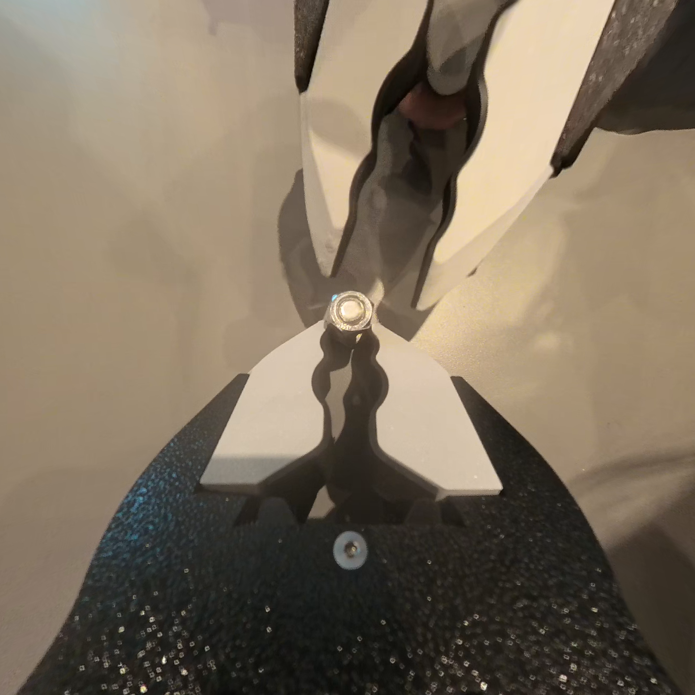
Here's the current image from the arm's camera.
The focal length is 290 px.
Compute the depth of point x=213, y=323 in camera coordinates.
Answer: 15 cm
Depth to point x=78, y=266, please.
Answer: 15 cm
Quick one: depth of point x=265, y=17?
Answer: 19 cm
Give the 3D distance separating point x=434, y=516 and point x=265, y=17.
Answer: 28 cm
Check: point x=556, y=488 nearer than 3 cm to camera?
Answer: no
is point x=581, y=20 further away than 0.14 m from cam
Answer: no
